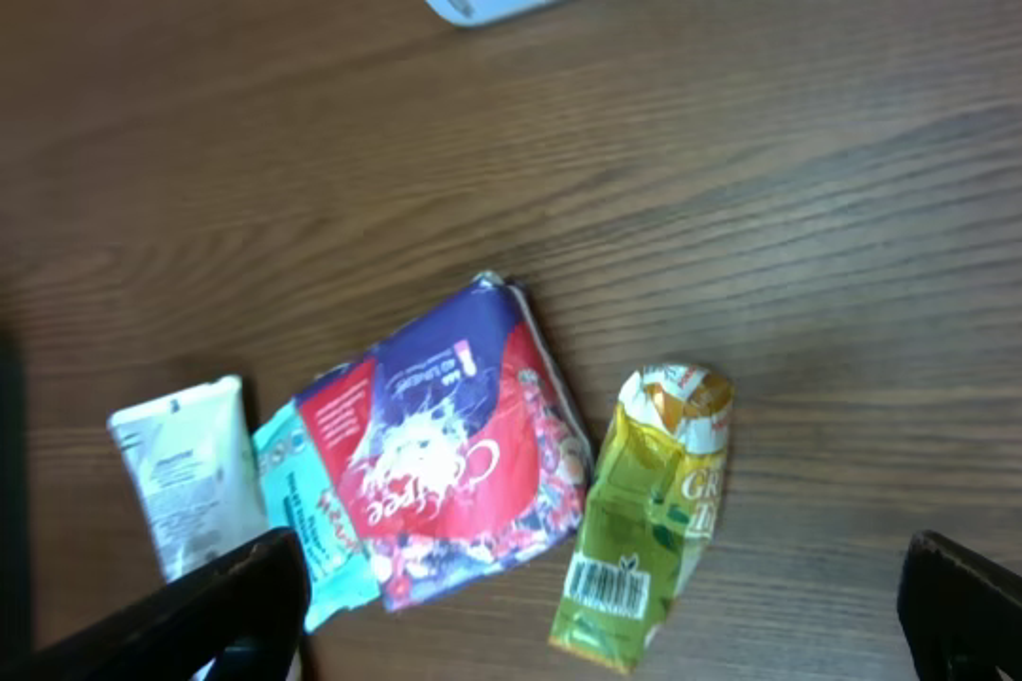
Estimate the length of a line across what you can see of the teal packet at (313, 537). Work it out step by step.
Physical span: about 11.8 cm
Edge pixels: (267, 424), (342, 608)
Span in pixels = sqrt((342 - 267)^2 + (608 - 424)^2) = 199 px
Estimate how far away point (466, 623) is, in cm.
34.4
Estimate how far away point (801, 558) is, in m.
0.289
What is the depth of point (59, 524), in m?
0.443
